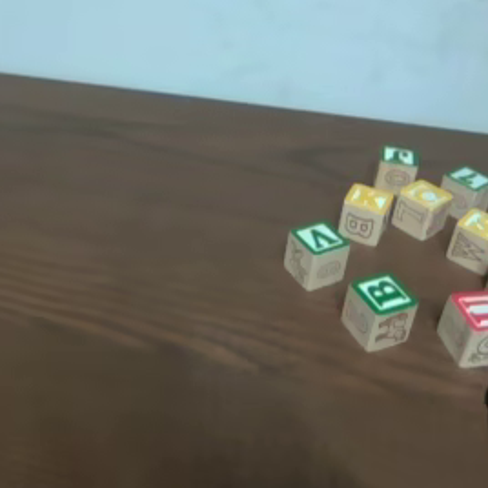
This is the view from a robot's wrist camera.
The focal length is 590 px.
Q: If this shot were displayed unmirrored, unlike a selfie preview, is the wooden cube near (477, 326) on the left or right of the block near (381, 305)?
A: right
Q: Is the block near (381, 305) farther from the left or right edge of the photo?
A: left
